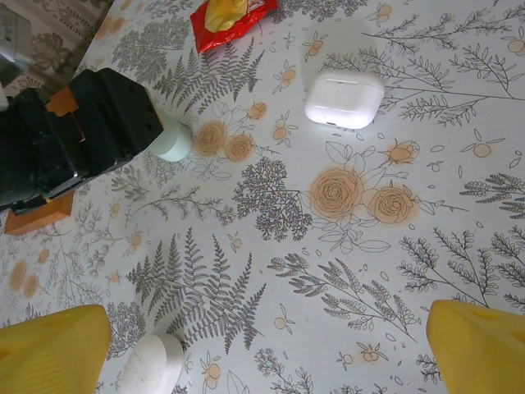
- With a gradient filter shading the lower part of the frame, which of the red packet at column 229, row 20 or the orange block at column 37, row 217 receives heavier shading? Format: JSON
- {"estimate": "the orange block"}
- Viewing this image upside down (turned, not mirrored), which side of the red packet at column 229, row 20 is the orange block at column 37, row 217 on, right or left? Format: JSON
- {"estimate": "right"}
- Which way, left or right in the camera view, would the orange block at column 37, row 217 need to slide to close the horizontal gap with the red packet at column 229, row 20? Format: JSON
- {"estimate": "right"}
